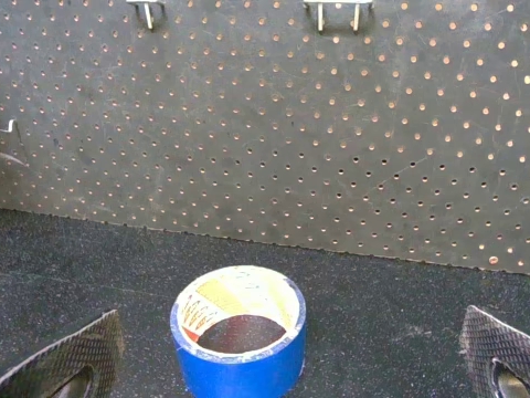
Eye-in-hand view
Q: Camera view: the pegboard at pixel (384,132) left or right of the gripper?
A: right
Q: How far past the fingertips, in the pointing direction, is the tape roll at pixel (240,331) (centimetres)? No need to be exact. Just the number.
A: 14
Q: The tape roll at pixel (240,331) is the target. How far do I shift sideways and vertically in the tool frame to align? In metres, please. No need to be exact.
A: left by 0.05, then down by 0.16
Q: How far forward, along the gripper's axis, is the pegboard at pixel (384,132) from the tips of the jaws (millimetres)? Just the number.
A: 243
